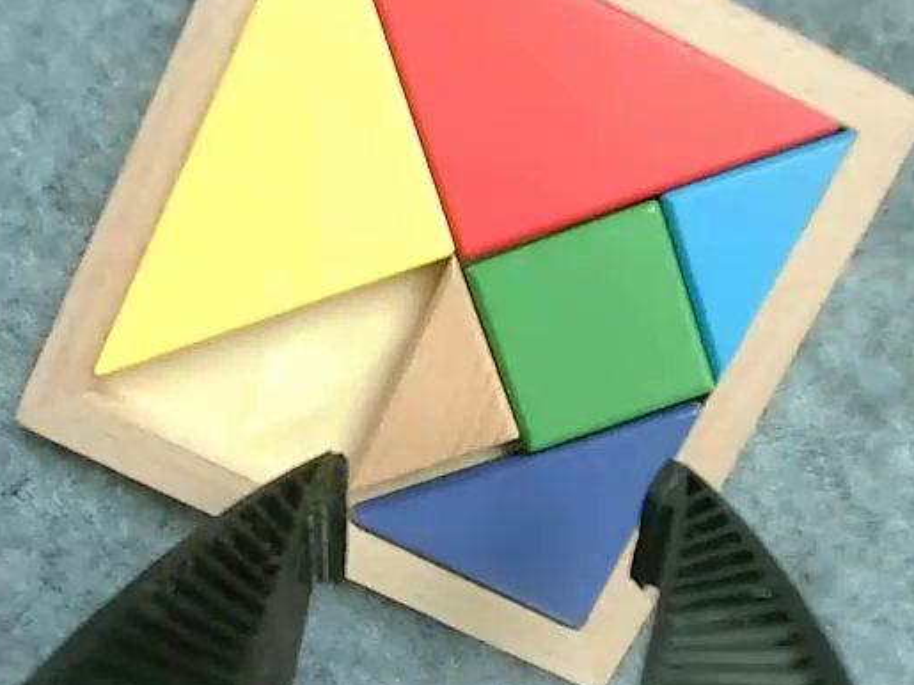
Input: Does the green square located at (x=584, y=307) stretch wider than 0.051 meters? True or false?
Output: False
